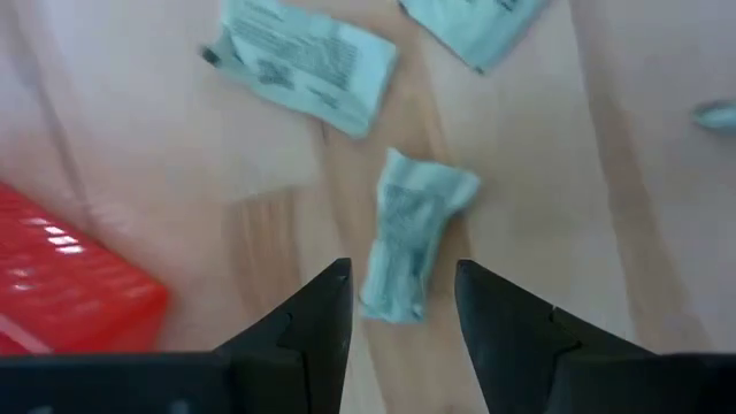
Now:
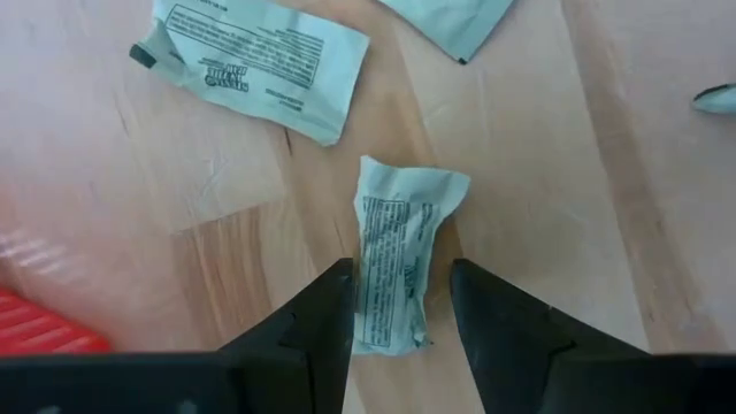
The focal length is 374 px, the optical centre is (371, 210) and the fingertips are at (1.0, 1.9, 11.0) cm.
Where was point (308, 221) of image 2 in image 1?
[336, 201]
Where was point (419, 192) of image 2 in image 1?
[433, 185]
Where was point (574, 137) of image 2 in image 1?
[577, 145]
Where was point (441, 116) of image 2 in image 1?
[456, 119]
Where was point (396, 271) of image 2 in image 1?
[404, 250]
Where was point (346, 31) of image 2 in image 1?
[377, 40]
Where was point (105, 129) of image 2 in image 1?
[177, 115]
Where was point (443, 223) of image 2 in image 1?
[451, 214]
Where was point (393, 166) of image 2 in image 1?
[414, 160]
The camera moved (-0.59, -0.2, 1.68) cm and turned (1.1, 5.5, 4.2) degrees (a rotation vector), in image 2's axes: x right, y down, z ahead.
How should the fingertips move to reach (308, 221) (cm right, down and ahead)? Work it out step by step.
In image 1: (336, 201)
Lens distortion: small
With the camera's turn undone = (336, 201) rotated by (-1.1, -5.5, -4.2) degrees = (299, 212)
Disparity in x = 299 - 308 = -9 px, too small to triangulate
Depth by eye ≈ 11.1 cm
Right of the camera = (x - centre x) × depth / focal length = (308 - 371) × 11.1 / 374 = -1.9 cm
Down from the camera = (y - centre y) × depth / focal length = (221 - 210) × 11.1 / 374 = 0.3 cm
Offset = (right, down, depth) - fingertips = (-1.9, 0.3, 11.1) - (1.0, 1.9, 11.0) = (-2.9, -1.6, 0.1) cm
Would closing now pinch that exact spot? maybe
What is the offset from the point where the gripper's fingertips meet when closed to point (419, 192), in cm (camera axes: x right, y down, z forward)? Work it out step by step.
In image 1: (433, 185)
Lens distortion: small
With the camera's turn undone = (433, 185) rotated by (-1.1, -5.5, -4.2) degrees = (395, 189)
Disparity in x = 395 - 419 = -24 px
Pixels from centre = 395 - 371 = 24 px
Depth = (focal length × move right - pixels from centre × move ahead) / disparity = (374 × (-0.59) - 24 × 1.68) / (-24) = (-220.66 - 40.32) / (-24) = -260.98 / (-24) = 10.9 cm
Right of the camera = (x - centre x) × depth / focal length = (419 - 371) × 10.9 / 374 = 1.4 cm
Down from the camera = (y - centre y) × depth / focal length = (192 - 210) × 10.9 / 374 = -0.5 cm
Offset = (right, down, depth) - fingertips = (1.4, -0.5, 10.9) - (1.0, 1.9, 11.0) = (0.4, -2.4, -0.1) cm
Would closing now pinch that exact spot? no
